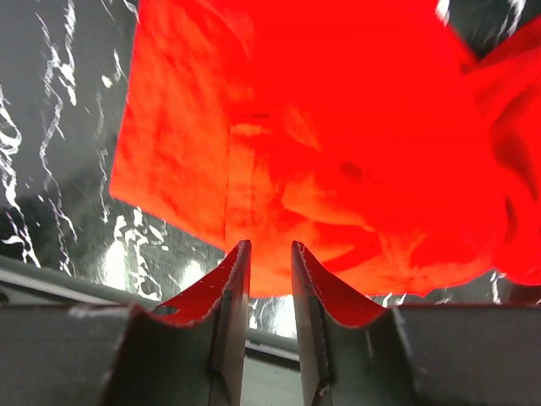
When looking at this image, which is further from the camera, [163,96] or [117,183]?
[117,183]

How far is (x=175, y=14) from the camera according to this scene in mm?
213

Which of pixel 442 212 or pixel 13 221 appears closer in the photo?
pixel 442 212

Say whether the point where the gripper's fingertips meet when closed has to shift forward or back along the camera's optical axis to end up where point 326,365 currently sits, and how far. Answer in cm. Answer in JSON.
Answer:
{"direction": "back", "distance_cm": 8.6}

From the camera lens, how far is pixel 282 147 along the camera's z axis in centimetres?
21.9

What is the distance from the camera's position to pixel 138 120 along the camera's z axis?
24.7 centimetres

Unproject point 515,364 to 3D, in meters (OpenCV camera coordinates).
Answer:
(0.023, 0.015, 0.031)

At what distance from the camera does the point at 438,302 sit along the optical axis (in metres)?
0.271

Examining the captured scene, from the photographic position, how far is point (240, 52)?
0.215 meters

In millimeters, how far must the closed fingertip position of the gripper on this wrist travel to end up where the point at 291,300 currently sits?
162

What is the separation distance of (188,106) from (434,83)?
16.0 centimetres

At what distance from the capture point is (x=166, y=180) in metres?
0.262

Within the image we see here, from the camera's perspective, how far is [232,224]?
0.255 m

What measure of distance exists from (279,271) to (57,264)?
231 mm

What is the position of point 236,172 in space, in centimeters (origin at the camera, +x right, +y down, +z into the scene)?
(-2.7, -2.5, 23.9)

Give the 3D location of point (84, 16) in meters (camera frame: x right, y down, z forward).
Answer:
(-0.129, -0.130, 0.224)

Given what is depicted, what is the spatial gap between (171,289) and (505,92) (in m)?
0.299

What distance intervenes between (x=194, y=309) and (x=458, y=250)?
0.170m

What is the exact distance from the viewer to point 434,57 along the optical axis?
0.174 metres

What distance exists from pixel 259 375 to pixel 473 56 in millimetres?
333

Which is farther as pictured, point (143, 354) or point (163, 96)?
point (163, 96)

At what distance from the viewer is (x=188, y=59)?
0.731 ft

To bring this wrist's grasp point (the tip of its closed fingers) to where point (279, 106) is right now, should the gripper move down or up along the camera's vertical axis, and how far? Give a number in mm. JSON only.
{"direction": "up", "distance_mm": 81}

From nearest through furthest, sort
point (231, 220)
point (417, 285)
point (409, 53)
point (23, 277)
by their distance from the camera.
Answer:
point (409, 53) → point (417, 285) → point (231, 220) → point (23, 277)

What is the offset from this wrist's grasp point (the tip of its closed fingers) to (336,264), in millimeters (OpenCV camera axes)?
(46, 21, 82)

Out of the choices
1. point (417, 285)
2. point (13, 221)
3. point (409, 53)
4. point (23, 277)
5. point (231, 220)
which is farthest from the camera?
point (23, 277)

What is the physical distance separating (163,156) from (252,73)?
94 millimetres
